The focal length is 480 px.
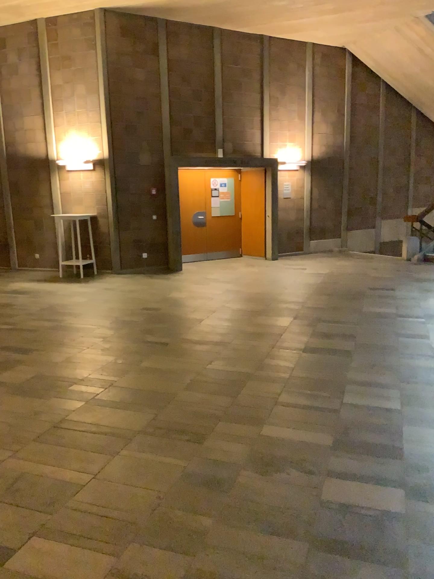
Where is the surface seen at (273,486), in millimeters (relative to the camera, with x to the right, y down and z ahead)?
(301, 1064, 2523)

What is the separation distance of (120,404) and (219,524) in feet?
4.91

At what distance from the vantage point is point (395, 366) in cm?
417

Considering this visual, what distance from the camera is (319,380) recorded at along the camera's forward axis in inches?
154

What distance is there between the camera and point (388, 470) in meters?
2.64

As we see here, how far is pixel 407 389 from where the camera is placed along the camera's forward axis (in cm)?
369

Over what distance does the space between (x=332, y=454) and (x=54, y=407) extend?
6.51 ft

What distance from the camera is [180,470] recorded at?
2686 mm

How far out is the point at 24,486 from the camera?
2562 millimetres

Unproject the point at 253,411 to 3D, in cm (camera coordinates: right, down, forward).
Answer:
(26, 91, 339)

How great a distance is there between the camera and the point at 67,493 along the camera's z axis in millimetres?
2490

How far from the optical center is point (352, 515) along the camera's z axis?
2.28 meters

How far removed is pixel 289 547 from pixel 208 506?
0.46 m

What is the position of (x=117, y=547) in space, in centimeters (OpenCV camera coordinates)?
(-43, 116, 211)

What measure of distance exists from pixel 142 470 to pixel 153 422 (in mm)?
569

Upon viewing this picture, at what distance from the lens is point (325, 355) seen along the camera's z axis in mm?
4500

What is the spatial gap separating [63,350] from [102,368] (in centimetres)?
70
